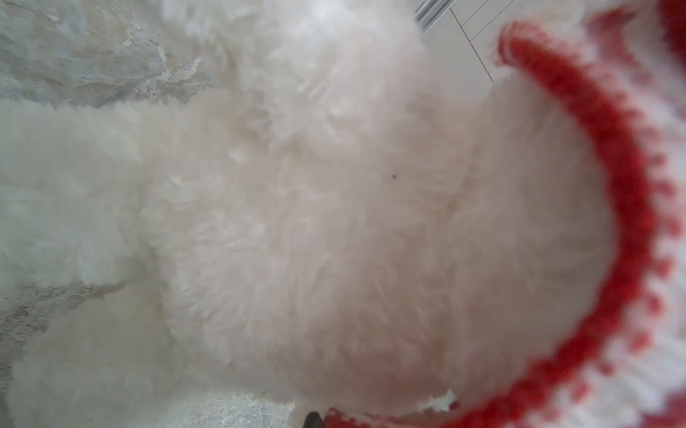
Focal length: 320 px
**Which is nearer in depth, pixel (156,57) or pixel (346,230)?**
pixel (346,230)

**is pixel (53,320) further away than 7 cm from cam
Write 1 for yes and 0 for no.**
1

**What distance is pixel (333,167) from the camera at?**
9.5 cm

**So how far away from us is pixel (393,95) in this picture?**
9.0 cm

